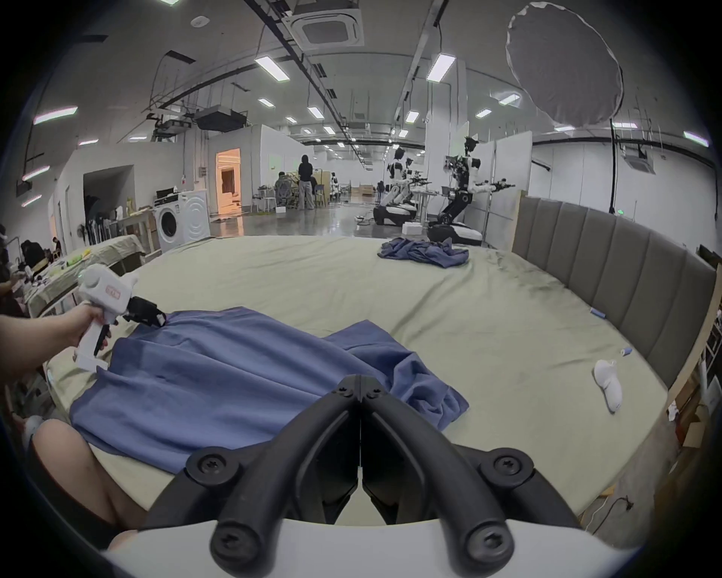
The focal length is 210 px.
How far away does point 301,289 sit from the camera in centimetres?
52.6

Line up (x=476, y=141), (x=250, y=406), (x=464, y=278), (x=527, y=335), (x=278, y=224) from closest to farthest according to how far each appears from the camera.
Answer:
(x=250, y=406)
(x=527, y=335)
(x=464, y=278)
(x=476, y=141)
(x=278, y=224)

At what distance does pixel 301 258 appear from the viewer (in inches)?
28.99

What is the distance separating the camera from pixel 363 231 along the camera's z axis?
363.8 cm

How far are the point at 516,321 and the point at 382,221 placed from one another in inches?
153.49

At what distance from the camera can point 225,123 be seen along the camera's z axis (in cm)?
454.1

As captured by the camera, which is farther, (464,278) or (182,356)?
(464,278)

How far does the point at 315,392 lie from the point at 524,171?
10.243 ft

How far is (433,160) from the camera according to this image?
517.5 centimetres

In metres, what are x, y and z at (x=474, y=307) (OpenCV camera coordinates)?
(0.277, 0.043, 0.476)

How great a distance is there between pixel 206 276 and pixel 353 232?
3151 mm

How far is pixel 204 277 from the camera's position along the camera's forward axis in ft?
1.863

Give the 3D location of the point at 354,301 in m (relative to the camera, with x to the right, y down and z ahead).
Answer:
(-0.013, 0.028, 0.480)

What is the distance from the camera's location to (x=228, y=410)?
206 millimetres

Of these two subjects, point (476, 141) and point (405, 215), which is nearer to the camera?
point (476, 141)

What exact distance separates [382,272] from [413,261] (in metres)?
0.178

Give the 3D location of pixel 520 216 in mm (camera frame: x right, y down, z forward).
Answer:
(899, -413, 943)

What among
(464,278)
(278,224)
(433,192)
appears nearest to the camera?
(464,278)

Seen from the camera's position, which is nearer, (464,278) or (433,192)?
(464,278)

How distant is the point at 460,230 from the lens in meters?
2.380

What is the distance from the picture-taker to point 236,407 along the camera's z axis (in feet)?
0.698

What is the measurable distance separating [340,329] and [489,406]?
27.7 cm

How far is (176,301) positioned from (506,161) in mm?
3693
